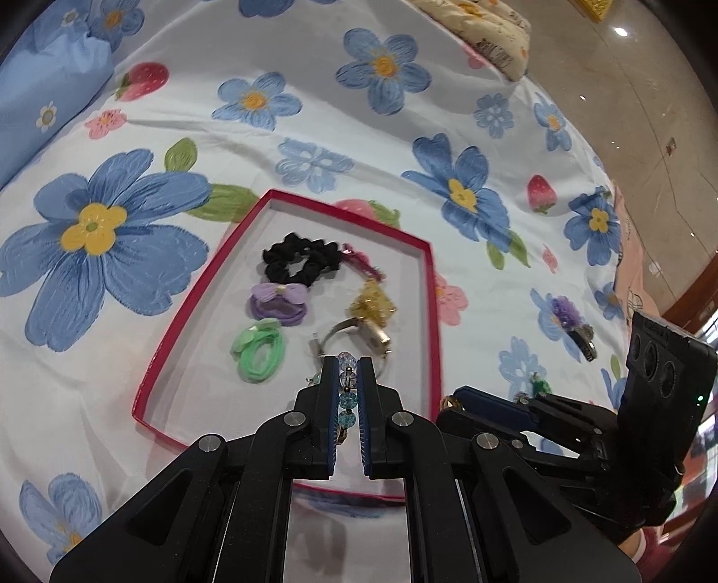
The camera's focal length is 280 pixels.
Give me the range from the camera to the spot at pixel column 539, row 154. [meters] 0.498
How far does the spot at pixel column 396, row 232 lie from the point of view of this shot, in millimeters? 332
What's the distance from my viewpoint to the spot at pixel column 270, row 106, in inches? 14.2
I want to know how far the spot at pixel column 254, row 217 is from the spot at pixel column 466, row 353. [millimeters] 278
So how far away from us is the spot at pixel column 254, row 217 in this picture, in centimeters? 28.7
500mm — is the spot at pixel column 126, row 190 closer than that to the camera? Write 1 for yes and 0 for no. 1
